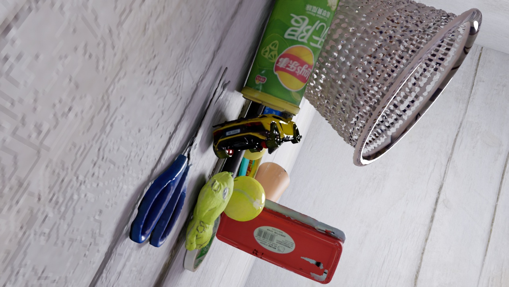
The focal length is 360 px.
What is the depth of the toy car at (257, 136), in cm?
42.2
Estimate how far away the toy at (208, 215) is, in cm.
42.7
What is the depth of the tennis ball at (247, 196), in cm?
53.1
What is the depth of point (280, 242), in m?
0.56
